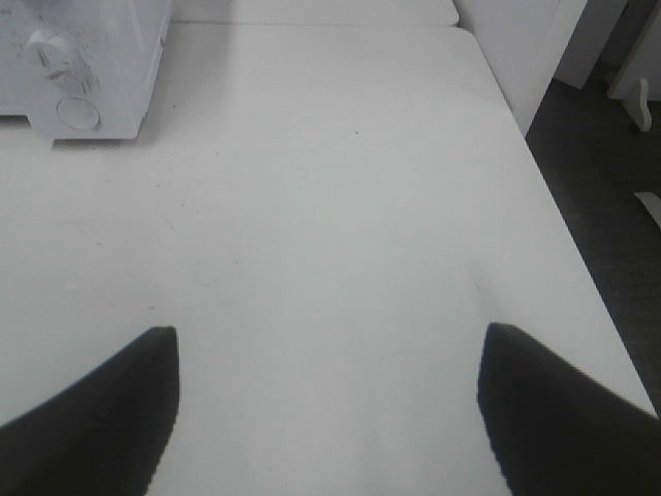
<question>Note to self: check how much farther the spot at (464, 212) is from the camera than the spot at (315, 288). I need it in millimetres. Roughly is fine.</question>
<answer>Approximately 66 mm</answer>
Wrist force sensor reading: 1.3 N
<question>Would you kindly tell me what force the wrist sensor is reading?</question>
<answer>1.3 N</answer>
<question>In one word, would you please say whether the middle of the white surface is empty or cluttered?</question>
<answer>Empty</answer>
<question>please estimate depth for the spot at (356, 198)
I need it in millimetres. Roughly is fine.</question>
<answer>Approximately 491 mm</answer>
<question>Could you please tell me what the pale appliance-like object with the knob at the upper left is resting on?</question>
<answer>It is resting on the white surface.</answer>
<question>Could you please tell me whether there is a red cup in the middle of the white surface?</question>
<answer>No, there is no red cup there.</answer>
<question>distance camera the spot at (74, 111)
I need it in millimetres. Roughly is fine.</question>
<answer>Approximately 472 mm</answer>
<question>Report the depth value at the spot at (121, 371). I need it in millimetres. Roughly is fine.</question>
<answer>Approximately 93 mm</answer>
